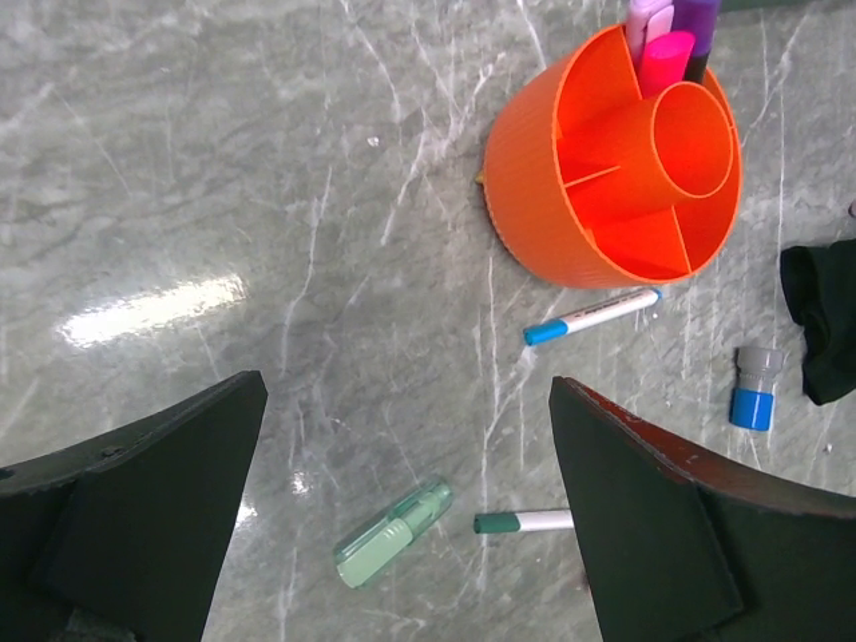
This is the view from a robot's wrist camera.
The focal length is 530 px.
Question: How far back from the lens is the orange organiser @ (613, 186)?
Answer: 29.8 cm

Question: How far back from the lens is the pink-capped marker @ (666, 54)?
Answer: 27.4 cm

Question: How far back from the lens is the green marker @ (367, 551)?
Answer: 32.0 cm

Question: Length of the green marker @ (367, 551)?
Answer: 8.5 cm

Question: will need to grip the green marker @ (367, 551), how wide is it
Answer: 2.3 cm

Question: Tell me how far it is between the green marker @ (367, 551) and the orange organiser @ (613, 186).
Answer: 26.2 cm

